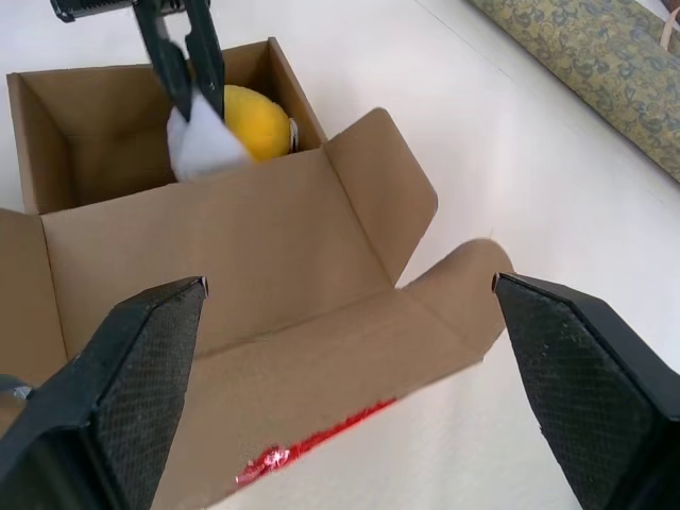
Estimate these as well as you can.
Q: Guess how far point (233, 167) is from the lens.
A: 229 millimeters
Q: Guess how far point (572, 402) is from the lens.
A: 71 millimeters
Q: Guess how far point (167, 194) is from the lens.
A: 209 millimeters
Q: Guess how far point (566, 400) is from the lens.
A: 72 millimeters
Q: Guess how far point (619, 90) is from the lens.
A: 333 millimeters
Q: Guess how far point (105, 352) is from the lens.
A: 64 millimeters
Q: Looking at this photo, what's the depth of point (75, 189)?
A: 253 millimeters
